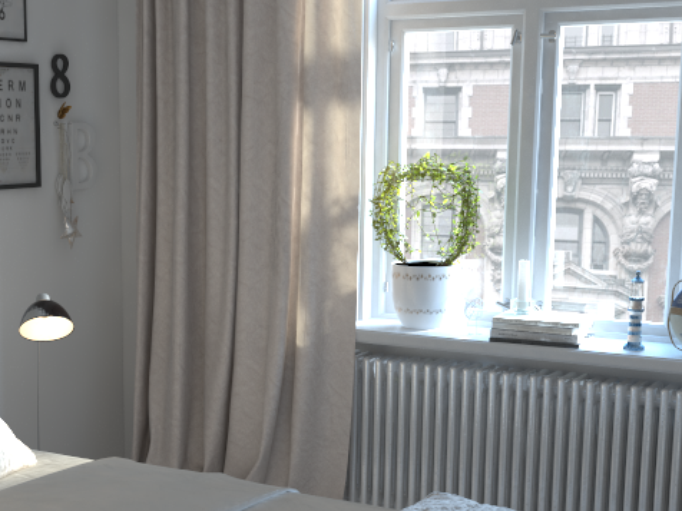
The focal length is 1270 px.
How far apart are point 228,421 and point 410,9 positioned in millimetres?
1507

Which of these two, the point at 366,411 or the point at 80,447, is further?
the point at 80,447

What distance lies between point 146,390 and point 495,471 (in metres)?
1.26

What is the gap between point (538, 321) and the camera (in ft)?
12.9

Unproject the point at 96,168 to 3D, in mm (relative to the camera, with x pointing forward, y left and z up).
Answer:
(4603, 889, 320)

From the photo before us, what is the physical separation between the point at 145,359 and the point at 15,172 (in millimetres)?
793

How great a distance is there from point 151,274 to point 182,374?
0.38 meters

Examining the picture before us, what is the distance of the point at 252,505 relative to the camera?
2.92 meters

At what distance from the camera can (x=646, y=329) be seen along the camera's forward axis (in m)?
4.04

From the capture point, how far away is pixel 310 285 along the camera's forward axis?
4.14 metres

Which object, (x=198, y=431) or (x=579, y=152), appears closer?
(x=579, y=152)

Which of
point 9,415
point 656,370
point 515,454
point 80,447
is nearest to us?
point 656,370

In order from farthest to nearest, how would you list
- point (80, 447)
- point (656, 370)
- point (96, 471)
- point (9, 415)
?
point (80, 447) → point (9, 415) → point (656, 370) → point (96, 471)

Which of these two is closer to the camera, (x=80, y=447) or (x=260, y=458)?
(x=260, y=458)

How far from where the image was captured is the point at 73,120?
4509 millimetres

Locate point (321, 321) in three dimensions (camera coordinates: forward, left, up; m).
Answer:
(4.18, 0.06, -0.22)

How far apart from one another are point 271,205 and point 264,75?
422 mm

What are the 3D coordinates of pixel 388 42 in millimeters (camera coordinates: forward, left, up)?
(4331, -153, 704)

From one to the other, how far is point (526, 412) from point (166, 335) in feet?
4.11

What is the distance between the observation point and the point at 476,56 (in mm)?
4240

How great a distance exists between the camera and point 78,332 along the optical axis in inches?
180

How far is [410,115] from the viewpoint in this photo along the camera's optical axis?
4.36 metres

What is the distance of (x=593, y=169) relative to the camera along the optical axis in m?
4.10
